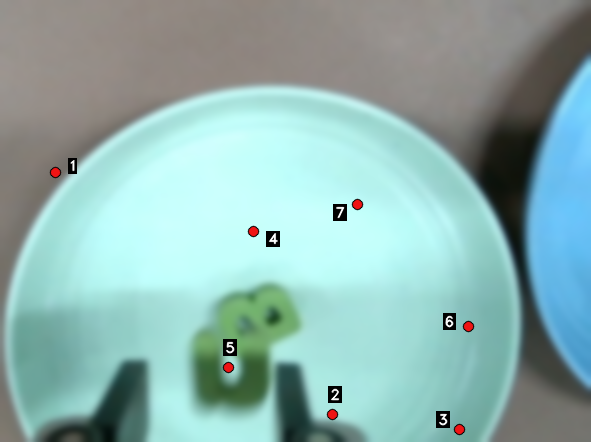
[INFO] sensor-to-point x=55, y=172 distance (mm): 219
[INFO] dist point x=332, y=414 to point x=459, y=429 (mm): 52
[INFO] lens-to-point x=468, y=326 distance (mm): 244
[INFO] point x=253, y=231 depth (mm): 230
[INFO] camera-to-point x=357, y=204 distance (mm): 233
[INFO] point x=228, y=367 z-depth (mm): 240
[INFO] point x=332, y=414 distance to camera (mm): 252
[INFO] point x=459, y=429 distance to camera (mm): 247
